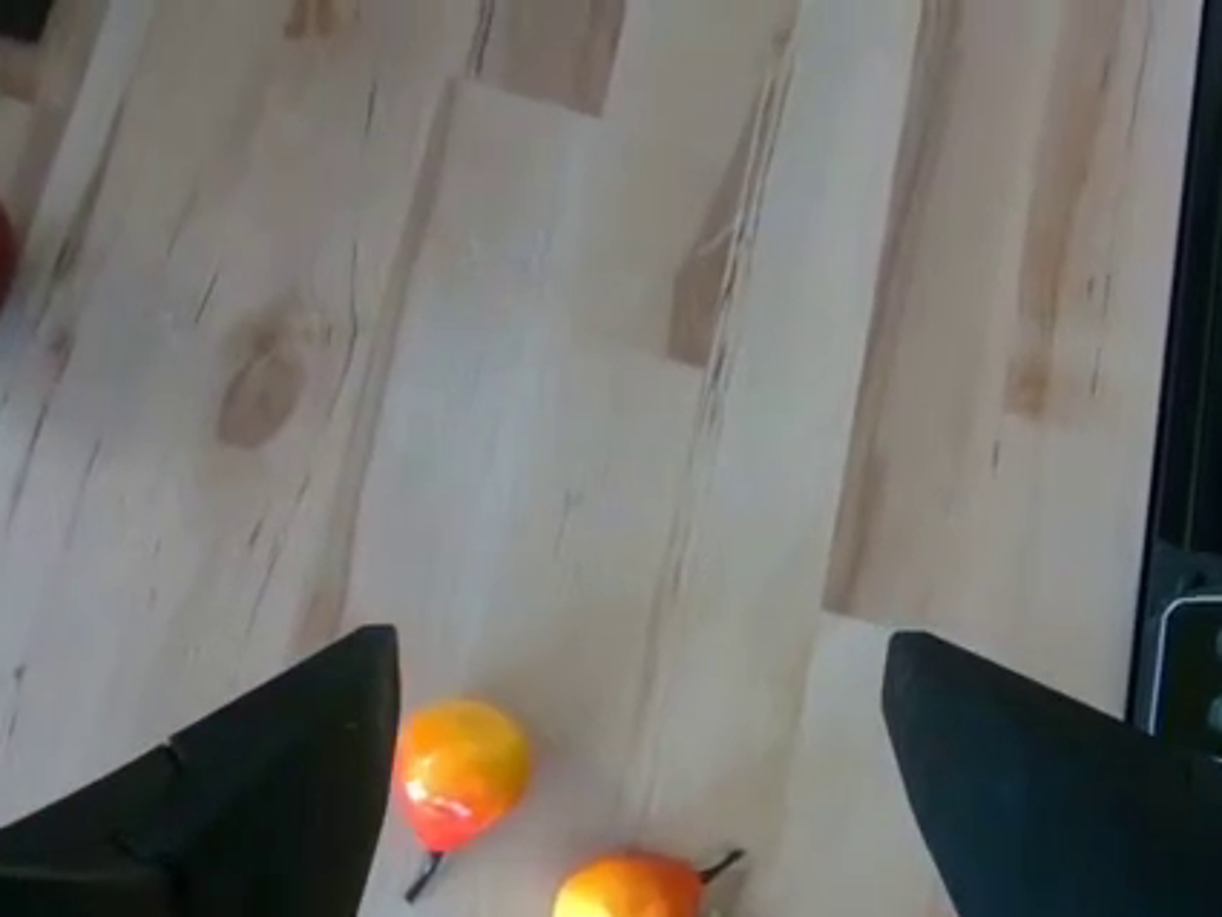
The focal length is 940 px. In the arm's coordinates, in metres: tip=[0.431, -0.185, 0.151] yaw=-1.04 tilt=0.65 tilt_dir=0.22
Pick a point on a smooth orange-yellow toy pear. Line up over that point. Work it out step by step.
Smooth orange-yellow toy pear: pixel (467, 751)
Spot straight below the gripper: (497, 731)
Offset right in the image ≈ -0.007 m
Offset up in the image ≈ -0.004 m
Image right, in the arm's axes = (cos(yaw), sin(yaw)) = (cos(-1.04), sin(-1.04)) = (0.506, -0.862)
Image up, in the arm's axes = (-sin(yaw), cos(yaw)) = (0.862, 0.506)
Move = offset right · image right + offset up · image up = -0.007 · (0.506, -0.862) + (-0.004) · (0.862, 0.506) = (-0.007, 0.004) m
New position = tip + move = (0.431, -0.185) + (-0.007, 0.004) = (0.424, -0.181) m
Length of the move = √((-0.007)² + 0.004²) = 0.008 m
Lined up before the move (within 0.02 m)? 0.008 < 0.02, so yes
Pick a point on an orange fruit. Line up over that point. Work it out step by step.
Orange fruit: pixel (625, 909)
Spot straight below the gripper: (497, 731)
Offset right in the image ≈ 0.030 m
Offset up in the image ≈ -0.038 m
Image right, in the arm's axes = (cos(yaw), sin(yaw)) = (cos(-1.04), sin(-1.04)) = (0.506, -0.862)
Image up, in the arm's axes = (-sin(yaw), cos(yaw)) = (0.862, 0.506)
Move = offset right · image right + offset up · image up = 0.030 · (0.506, -0.862) + (-0.038) · (0.862, 0.506) = (-0.018, -0.045) m
New position = tip + move = (0.431, -0.185) + (-0.018, -0.045) = (0.413, -0.230) m
Length of the move = √((-0.018)² + (-0.045)²) = 0.048 m
Lined up before the move (within 0.02 m)? 0.048 ≥ 0.02, so no
